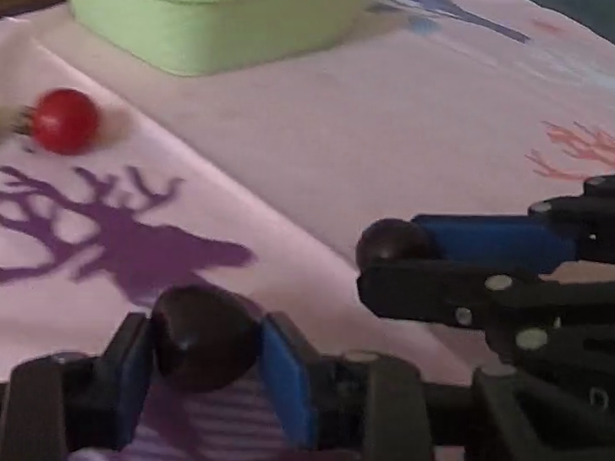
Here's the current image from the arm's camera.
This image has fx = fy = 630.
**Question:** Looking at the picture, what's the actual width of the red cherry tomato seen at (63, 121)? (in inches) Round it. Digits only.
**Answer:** 1

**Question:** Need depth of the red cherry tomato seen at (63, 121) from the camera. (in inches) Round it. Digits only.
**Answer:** 10

